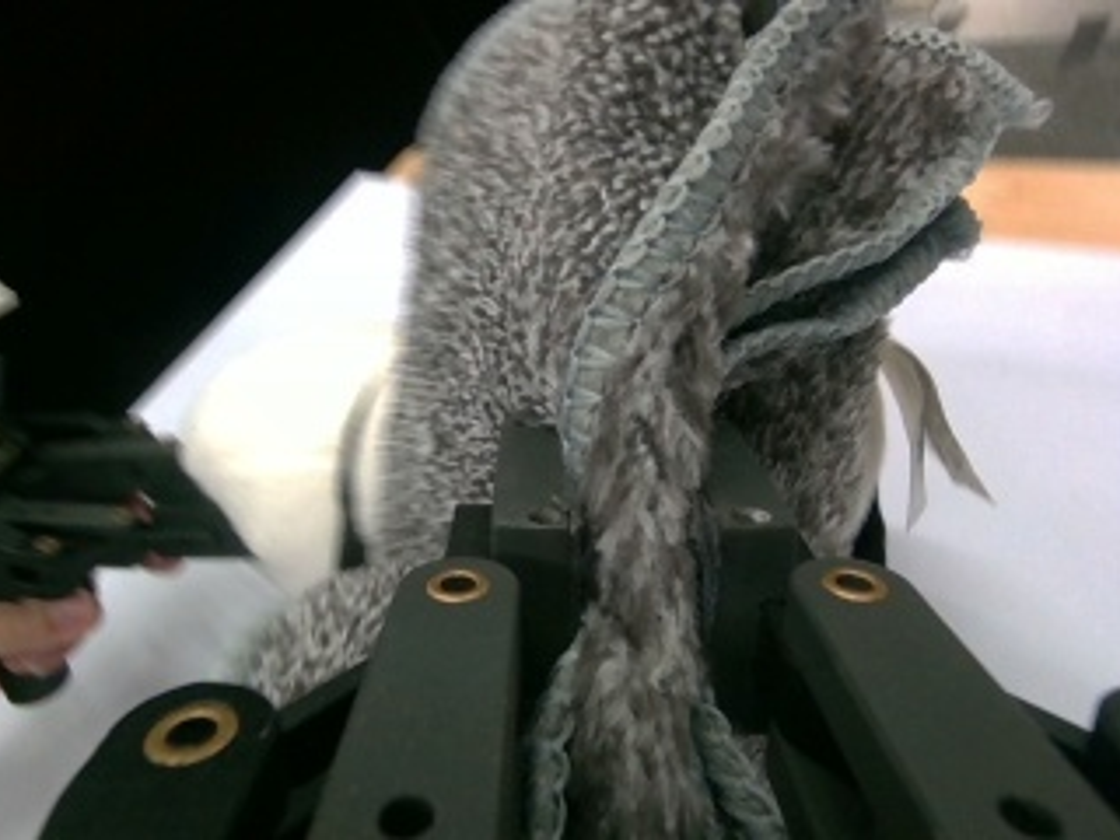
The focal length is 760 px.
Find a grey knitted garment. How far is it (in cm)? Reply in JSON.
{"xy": [701, 166], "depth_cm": 8.3}
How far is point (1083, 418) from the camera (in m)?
0.25
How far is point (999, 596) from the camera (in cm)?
22.6
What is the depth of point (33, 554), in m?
0.23
